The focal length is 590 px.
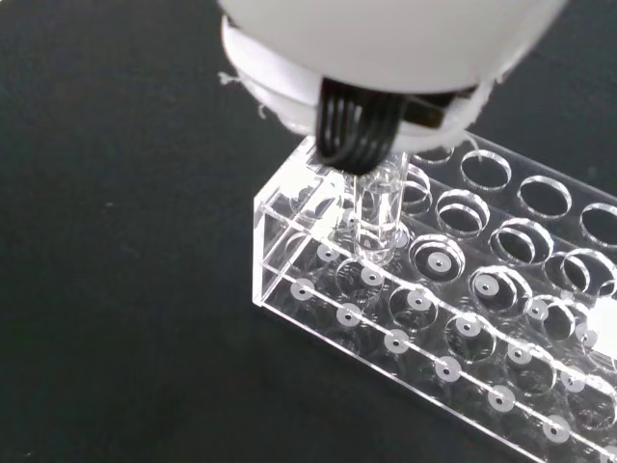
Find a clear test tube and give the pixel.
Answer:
(377, 217)

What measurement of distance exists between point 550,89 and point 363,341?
0.709 feet

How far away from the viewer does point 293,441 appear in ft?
0.758

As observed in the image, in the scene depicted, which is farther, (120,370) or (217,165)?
(217,165)

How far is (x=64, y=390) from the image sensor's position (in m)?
0.235

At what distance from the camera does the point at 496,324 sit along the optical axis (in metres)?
0.269

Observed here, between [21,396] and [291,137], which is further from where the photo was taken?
[291,137]

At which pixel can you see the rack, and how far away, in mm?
[424,319], 267 mm

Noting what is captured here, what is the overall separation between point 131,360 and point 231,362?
0.134ft

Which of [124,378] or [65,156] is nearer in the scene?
[124,378]

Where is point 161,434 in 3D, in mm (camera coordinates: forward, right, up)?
(228, -58, -78)

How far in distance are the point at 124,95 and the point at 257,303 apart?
6.01 inches

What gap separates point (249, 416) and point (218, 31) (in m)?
0.246

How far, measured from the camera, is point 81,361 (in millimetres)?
242

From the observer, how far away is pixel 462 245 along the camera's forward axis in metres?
0.293

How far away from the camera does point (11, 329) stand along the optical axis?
24.7cm

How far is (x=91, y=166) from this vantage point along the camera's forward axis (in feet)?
0.988

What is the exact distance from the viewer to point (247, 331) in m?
0.256

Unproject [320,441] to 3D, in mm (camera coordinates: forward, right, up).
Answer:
(232, 4, -82)
